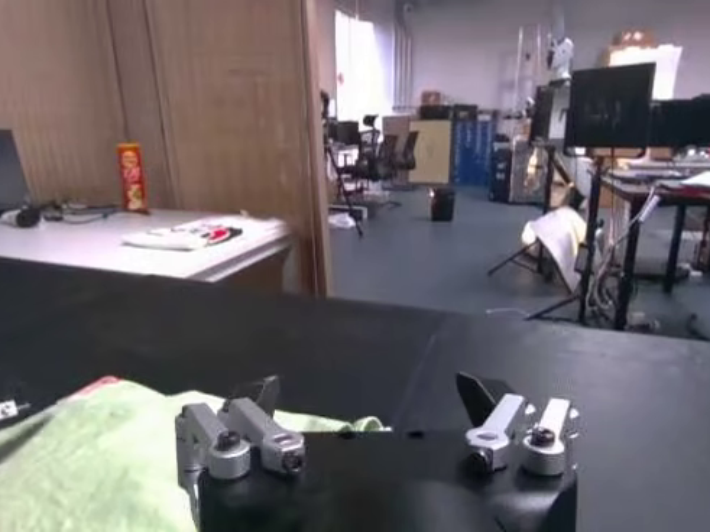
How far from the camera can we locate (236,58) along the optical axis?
148.3 cm

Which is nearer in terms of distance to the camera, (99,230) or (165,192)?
(99,230)

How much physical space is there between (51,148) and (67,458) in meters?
1.967

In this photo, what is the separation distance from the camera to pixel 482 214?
5.363 m

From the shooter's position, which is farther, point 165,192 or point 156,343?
point 165,192

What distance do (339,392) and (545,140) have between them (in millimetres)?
2724

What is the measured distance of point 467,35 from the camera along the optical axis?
663.0 cm

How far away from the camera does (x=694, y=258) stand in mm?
3344

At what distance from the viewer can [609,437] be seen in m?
0.385

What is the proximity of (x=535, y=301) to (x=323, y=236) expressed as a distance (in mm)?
2032

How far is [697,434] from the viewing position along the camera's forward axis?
1.273 feet

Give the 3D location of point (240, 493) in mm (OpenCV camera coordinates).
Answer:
(-33, 66, 137)

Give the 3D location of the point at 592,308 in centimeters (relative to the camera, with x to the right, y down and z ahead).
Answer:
(112.2, 20.2, 227.4)

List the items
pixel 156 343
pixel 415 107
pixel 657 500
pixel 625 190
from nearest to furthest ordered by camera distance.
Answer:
pixel 657 500 < pixel 156 343 < pixel 625 190 < pixel 415 107

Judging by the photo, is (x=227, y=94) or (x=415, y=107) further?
(x=415, y=107)

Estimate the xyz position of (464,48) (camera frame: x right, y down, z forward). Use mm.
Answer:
(1523, -3024, 6693)

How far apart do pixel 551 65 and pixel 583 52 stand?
3.573 meters

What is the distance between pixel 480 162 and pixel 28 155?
6.191m

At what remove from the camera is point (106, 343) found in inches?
22.40

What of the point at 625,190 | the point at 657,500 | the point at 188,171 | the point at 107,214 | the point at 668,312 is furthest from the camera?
the point at 668,312

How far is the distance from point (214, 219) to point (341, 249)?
2.860m

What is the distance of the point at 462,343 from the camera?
554 mm

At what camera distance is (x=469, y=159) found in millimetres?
7147
